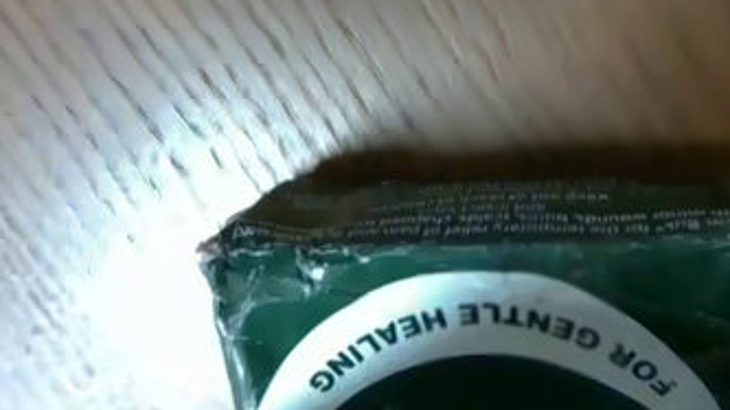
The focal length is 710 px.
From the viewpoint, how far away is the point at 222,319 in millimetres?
75

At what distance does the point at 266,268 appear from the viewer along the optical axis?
0.071 metres

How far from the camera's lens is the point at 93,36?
4.20 inches

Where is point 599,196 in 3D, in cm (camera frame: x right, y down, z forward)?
(2.6, -0.1, 7.5)

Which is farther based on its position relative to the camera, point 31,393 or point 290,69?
point 31,393

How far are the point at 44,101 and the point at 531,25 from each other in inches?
2.85

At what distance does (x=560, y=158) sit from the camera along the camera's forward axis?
0.090 metres

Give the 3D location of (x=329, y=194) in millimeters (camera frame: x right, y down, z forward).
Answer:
(-4, -1, 89)

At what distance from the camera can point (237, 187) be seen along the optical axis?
10.7cm

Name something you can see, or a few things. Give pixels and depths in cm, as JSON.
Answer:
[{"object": "dark green Zam-Buk box", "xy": [498, 345], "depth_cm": 6.5}]

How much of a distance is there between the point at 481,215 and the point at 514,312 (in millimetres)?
12

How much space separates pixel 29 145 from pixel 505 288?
0.272ft

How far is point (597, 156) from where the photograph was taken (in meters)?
0.088

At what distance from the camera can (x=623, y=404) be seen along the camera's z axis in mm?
63

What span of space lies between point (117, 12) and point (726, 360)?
0.293ft

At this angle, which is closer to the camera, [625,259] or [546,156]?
[625,259]

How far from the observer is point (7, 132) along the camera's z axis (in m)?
0.117

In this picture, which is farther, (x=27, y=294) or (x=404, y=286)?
(x=27, y=294)
